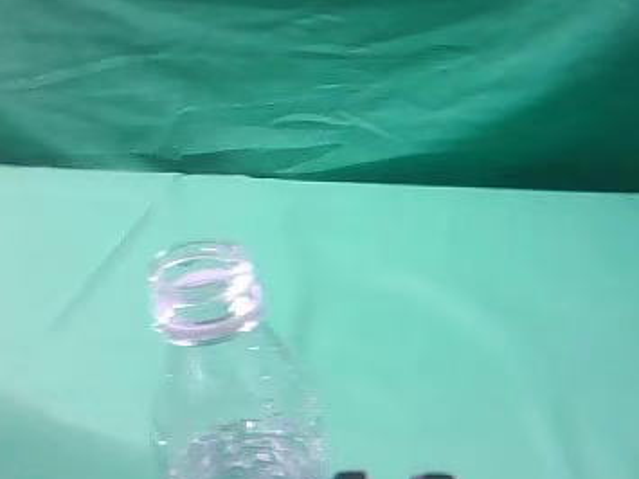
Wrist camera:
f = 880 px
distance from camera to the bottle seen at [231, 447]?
Approximately 259 mm.
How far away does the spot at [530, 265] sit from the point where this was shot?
Approximately 537 mm.
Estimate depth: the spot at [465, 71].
Approximately 601 mm.
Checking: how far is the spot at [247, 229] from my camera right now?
Approximately 613 mm.
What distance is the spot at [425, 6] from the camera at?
Approximately 586 mm.
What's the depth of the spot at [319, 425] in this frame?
Approximately 444 mm.
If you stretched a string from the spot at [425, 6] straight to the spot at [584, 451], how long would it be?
Approximately 316 mm.
